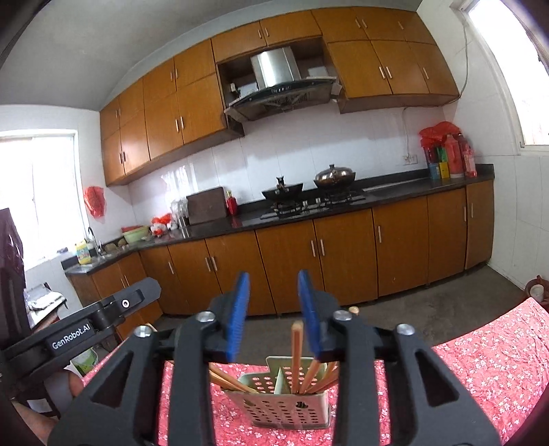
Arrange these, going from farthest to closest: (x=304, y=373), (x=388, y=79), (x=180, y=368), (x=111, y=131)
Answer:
(x=111, y=131), (x=388, y=79), (x=304, y=373), (x=180, y=368)

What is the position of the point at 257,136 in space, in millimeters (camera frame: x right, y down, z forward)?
(-155, -783, 1804)

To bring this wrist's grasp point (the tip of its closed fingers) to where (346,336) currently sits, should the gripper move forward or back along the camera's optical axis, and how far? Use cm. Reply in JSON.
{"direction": "back", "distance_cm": 6.1}

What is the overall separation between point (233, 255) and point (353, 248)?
812 mm

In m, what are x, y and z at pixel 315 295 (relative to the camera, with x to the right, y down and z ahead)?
(0.020, 0.035, 0.096)

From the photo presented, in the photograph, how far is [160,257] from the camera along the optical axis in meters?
1.58

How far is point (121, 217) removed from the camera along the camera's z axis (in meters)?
2.03

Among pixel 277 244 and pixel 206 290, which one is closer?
pixel 277 244

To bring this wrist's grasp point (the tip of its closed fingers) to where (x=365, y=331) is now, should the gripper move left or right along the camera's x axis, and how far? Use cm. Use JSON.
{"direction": "right", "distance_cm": 3.3}

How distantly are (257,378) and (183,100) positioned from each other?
1.91m

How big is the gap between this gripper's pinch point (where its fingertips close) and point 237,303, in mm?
42

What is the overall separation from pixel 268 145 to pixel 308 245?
0.99 m

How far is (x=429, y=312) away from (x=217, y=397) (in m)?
1.39

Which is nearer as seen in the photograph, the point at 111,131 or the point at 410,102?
the point at 410,102

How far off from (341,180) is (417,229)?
2.052 feet

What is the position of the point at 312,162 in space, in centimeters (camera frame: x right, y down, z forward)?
(32.7, -52.4, 176.5)

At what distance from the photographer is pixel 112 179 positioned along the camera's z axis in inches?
70.20

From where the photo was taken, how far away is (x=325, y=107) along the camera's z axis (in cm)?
163.9

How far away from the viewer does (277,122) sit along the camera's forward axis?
1.75m

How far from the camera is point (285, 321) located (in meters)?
1.47

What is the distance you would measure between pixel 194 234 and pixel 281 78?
139.3 centimetres

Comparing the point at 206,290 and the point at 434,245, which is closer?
the point at 434,245

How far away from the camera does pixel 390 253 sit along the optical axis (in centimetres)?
124.8

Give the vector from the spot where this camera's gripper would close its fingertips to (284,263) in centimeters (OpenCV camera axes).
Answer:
(6.5, 23.6, 126.4)

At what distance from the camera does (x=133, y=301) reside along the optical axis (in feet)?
0.39

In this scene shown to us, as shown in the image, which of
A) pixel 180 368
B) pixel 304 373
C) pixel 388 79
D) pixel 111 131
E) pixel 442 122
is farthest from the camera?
pixel 111 131

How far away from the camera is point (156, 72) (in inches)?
56.47
